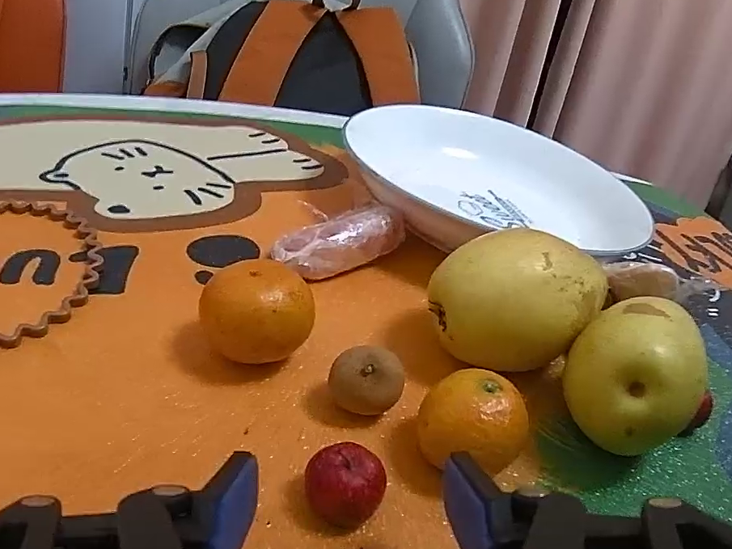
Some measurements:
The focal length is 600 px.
1. Which direction on screen, down or up, brings the small red fruit located at column 344, row 474 to the yellow fruit located at column 514, row 295?
Up
2. If the robot picked up the small red fruit located at column 344, row 474, would it need to carry it left or right to reach the yellow fruit located at column 514, row 295?
Right
3. in the image, relative to the white plate located at column 461, row 175, is the small red fruit located at column 344, row 474 left or right?
Left
4. Relative to the photo, should the white plate located at column 461, row 175 be pushed down or up so it arrives at the yellow fruit located at column 514, row 295?
Down
5. Check this for me: is the small red fruit located at column 344, row 474 wider than 1 cm?
Yes
6. With the white plate located at column 461, row 175 as the destination, does the yellow fruit located at column 514, row 295 travel closer to the camera or farther from the camera?
Farther
7. Would carrying the small red fruit located at column 344, row 474 to the white plate located at column 461, row 175 move it farther from the camera or closer to the camera?
Farther
